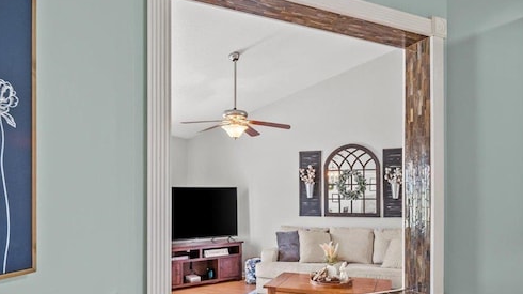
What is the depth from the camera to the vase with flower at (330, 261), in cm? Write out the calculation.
Opposite edges: (329, 240), (330, 278)
Physical span parallel to the image plane ~ 40.4 cm
Span in pixels = sqrt((330 - 329)**2 + (278 - 240)**2) = 38 px
Focal length ~ 410 px
Distance = focal length * physical span / span in pixels = 410 * 40.4 / 38 = 435.9 cm
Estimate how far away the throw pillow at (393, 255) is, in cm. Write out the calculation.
Opposite edges: (393, 238), (393, 268)
Physical span parallel to the image plane ~ 36.8 cm
Span in pixels = 268 - 238 = 30 px
Distance = focal length * physical span / span in pixels = 410 * 36.8 / 30 = 502.9 cm
